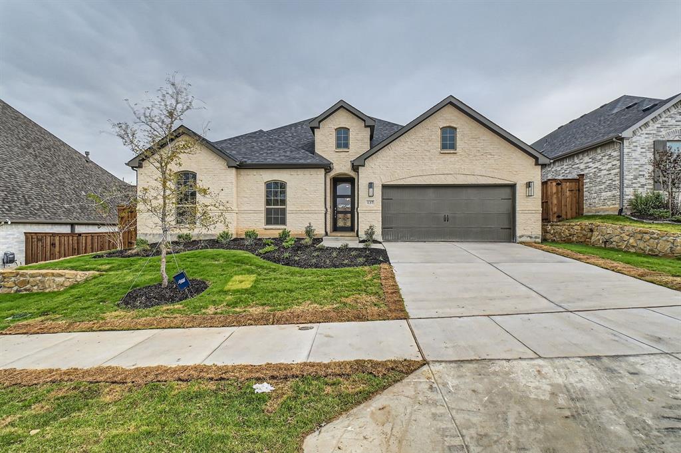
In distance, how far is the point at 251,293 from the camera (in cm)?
612

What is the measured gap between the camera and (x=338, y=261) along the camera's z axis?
27.1ft

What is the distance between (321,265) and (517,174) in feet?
32.5

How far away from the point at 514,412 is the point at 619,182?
14954mm

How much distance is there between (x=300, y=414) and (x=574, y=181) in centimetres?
1614

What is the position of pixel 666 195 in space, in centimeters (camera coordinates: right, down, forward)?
(1398, -134, 1145)

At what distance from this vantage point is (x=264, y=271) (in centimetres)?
751

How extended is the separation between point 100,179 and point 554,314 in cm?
2496

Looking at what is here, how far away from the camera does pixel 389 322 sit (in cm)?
452

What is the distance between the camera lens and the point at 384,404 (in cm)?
249

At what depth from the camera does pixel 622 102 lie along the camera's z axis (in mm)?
15633

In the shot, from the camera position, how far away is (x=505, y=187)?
12062 mm

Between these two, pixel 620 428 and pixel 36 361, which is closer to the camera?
pixel 620 428

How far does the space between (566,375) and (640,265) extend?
7.30 metres

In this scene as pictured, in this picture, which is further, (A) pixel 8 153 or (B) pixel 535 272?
(A) pixel 8 153

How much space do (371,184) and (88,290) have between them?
10120 millimetres

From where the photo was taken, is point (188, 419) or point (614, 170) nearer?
point (188, 419)

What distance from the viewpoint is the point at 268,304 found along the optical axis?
558cm

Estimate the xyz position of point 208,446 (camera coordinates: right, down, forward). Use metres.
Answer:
(-1.01, 1.68, 2.04)

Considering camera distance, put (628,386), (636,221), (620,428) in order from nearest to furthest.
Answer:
(620,428) → (628,386) → (636,221)

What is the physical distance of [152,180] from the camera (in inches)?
503

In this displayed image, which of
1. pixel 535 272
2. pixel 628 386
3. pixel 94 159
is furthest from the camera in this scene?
pixel 94 159

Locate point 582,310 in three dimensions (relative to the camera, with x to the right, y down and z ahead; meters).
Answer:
(4.29, 1.50, 4.73)
